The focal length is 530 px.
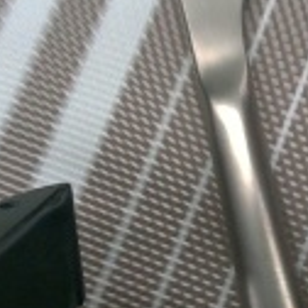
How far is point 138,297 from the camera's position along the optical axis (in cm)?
11.3

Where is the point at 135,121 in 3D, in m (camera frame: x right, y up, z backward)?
(-0.003, 0.007, -0.118)

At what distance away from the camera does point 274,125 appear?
4.25 inches

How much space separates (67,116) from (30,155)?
0.011 meters

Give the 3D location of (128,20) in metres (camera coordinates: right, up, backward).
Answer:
(-0.005, 0.029, -0.121)

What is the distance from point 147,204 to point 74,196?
0.052 feet

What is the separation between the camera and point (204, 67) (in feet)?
0.371

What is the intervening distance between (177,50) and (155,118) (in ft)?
0.051

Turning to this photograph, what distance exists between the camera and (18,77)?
0.417 ft

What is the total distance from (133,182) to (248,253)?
2.9 centimetres

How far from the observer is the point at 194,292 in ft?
0.358

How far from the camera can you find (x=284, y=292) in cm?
10.1

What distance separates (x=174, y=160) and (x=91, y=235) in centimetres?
2.3

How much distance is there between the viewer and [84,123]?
4.77 inches

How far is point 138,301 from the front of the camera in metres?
0.112

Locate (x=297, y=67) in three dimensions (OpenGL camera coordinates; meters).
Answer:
(0.030, 0.018, -0.109)

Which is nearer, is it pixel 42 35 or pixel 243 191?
pixel 243 191

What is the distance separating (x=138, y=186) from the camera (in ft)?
0.380

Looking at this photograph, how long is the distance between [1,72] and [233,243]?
64mm
